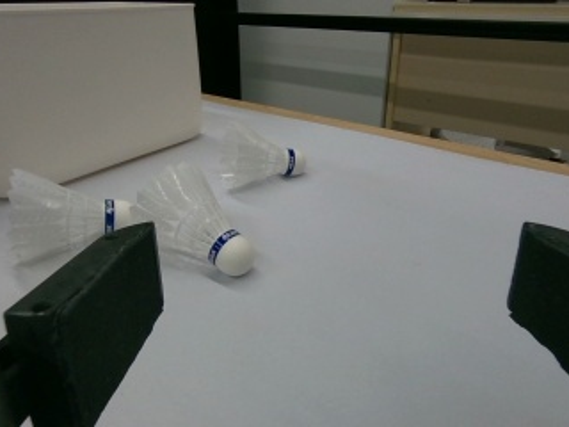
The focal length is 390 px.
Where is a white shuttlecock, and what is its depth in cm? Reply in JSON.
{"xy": [176, 203], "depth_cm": 25.4}
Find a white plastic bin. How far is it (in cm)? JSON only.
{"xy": [63, 84], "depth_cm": 32.8}
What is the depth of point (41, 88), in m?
0.316
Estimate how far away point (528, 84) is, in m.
1.260
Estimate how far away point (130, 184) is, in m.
0.366
